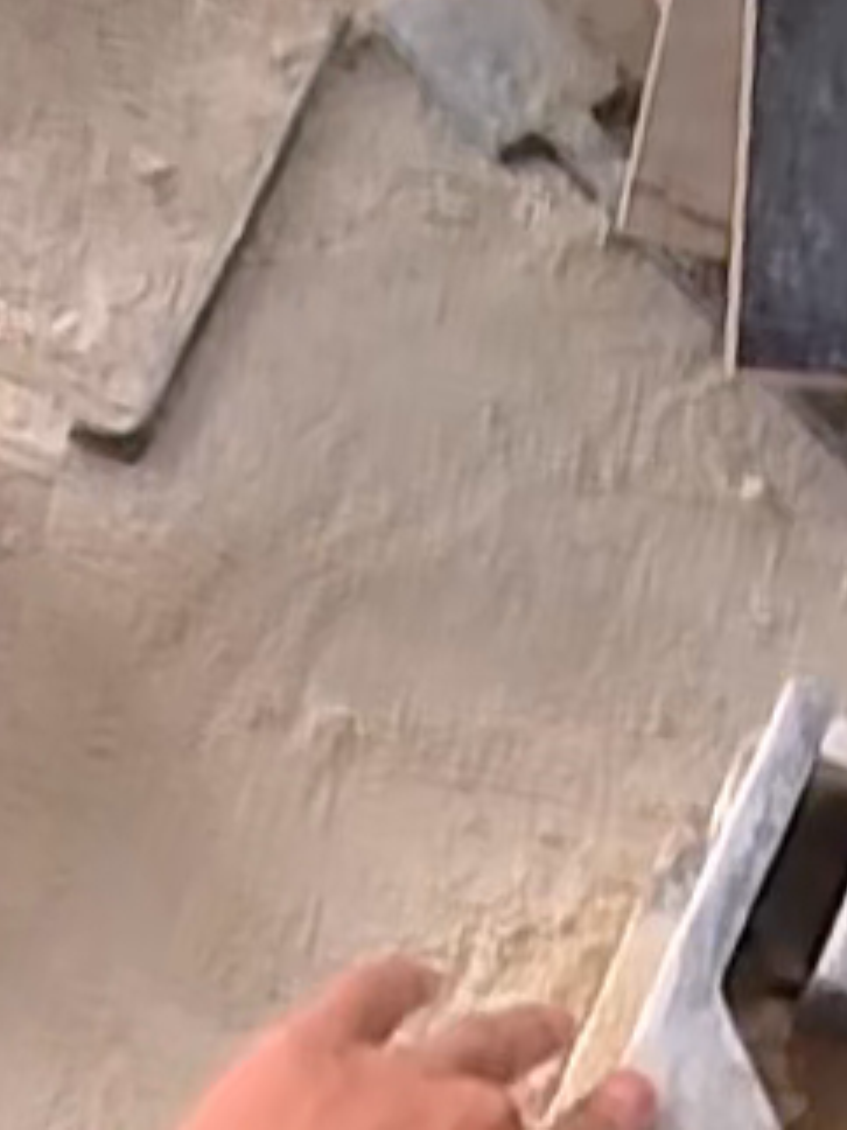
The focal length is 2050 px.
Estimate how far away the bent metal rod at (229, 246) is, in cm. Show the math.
Endpoints: (351, 16), (80, 447)
Physical span ≈ 19.4 cm
Span in pixels = √((351 - 80)² + (447 - 16)²) = 509 px
Distance = focal length × physical span / span in pixels = 2050 × 19.4 / 509 = 78.1 cm
